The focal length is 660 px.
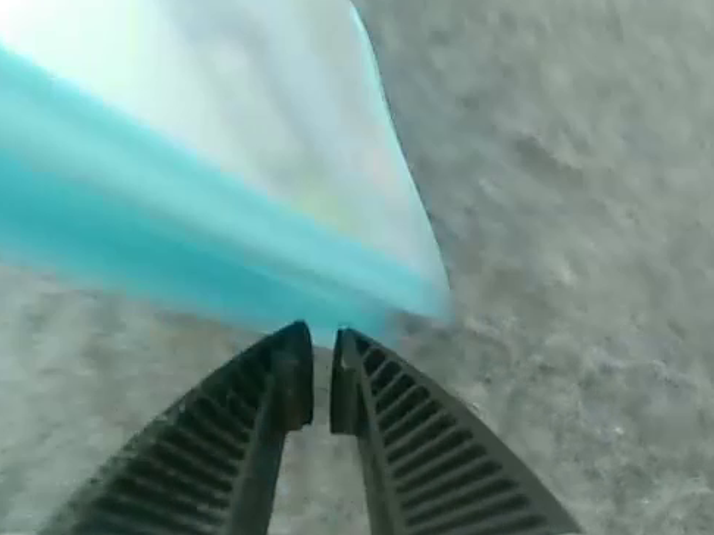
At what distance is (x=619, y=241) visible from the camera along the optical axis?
0.773 feet

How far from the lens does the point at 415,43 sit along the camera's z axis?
0.803 feet

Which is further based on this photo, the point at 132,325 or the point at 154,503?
the point at 132,325

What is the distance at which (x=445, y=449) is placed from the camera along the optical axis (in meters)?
0.10

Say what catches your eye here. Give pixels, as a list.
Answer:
- pouch (185, 110)

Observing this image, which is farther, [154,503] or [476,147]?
[476,147]

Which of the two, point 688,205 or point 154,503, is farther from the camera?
point 688,205

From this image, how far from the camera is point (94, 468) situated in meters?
0.22

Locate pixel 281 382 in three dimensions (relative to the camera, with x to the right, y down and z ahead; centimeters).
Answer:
(-1.4, 2.1, 12.4)

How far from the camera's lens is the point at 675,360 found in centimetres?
23.0

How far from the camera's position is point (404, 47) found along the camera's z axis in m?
0.24

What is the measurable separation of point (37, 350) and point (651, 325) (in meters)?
0.21

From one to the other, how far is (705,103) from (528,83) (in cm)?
6.7

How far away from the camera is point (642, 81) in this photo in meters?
0.24

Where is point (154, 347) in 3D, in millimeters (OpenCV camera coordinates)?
(-68, 27, 228)

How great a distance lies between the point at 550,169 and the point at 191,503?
18.7 centimetres

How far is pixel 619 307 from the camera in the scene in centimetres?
23.2

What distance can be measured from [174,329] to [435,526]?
15.8 cm
